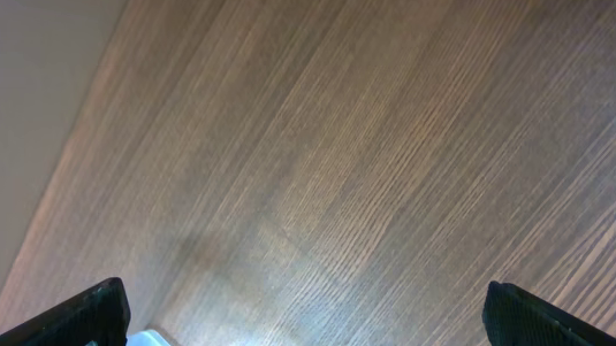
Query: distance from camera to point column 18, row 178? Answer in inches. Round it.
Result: 18
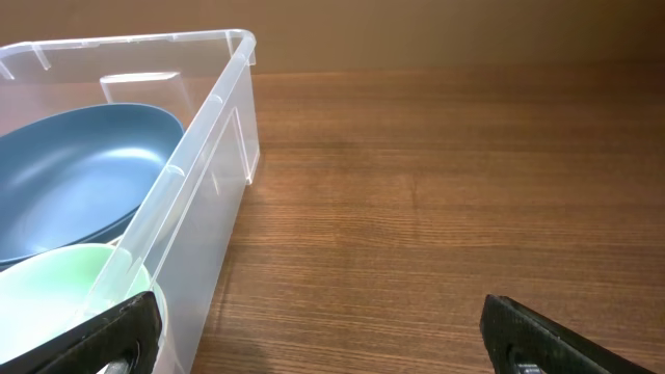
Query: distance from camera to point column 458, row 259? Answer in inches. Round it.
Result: 11
